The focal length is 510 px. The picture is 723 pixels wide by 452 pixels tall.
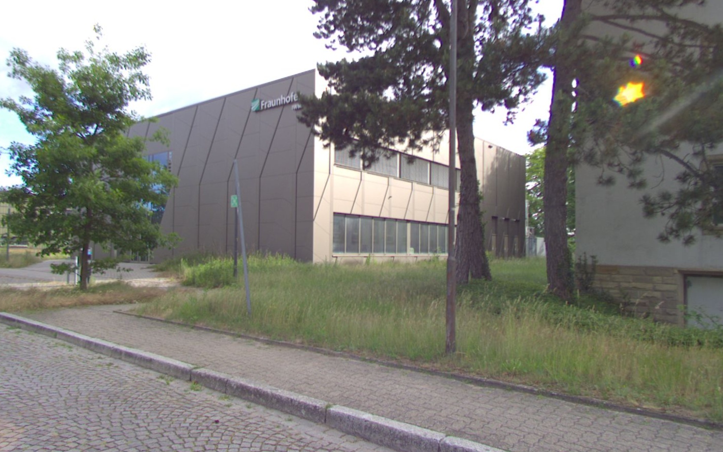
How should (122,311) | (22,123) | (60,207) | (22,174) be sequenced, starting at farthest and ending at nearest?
(22,123) → (22,174) → (60,207) → (122,311)

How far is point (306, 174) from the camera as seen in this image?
25.1 meters

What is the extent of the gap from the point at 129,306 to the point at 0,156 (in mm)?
4983

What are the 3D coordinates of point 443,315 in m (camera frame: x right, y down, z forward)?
(1.45, 1.56, 9.31)

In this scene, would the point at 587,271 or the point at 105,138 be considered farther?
the point at 587,271

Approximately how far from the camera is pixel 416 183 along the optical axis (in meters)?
32.9

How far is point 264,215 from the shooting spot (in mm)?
26962

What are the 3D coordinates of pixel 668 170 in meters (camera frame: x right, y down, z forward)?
(9.19, -1.61, 16.27)

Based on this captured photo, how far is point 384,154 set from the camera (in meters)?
12.0

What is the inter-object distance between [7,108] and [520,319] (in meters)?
14.0

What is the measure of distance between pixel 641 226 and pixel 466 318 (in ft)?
33.6

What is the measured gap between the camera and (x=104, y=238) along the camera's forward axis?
517 inches

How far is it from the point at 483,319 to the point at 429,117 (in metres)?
3.92

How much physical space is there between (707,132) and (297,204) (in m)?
19.1

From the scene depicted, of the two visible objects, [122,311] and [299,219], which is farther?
[299,219]

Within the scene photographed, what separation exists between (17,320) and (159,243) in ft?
17.8

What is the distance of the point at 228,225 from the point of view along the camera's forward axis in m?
28.7

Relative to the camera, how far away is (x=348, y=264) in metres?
24.0

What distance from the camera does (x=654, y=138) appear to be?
8.10 meters

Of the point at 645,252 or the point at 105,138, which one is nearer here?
the point at 105,138

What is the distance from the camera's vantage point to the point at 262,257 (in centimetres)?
2383

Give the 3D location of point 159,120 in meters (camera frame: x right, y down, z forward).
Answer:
(-6.18, -3.15, 15.05)

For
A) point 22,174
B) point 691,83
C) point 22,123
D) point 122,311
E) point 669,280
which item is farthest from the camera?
point 669,280
